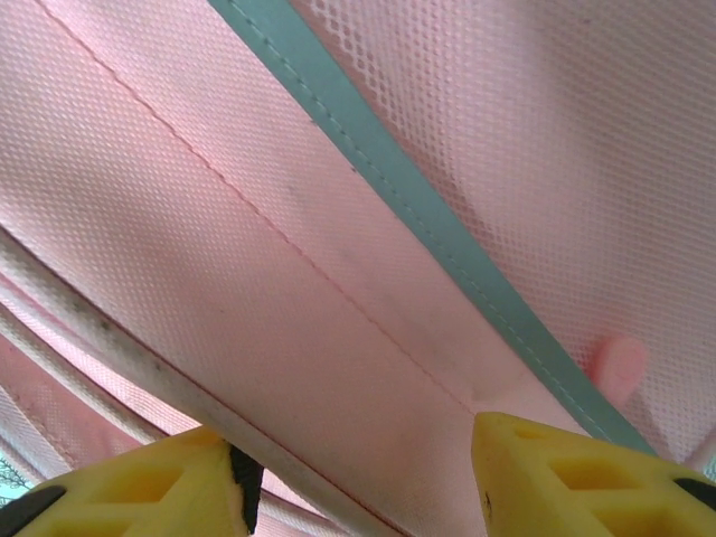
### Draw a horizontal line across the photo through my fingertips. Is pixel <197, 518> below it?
yes

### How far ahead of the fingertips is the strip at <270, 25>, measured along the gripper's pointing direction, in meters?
0.013

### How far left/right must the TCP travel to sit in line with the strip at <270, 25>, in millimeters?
16 left

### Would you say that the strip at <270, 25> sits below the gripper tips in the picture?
no

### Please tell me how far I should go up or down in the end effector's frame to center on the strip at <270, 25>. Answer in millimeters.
78 up

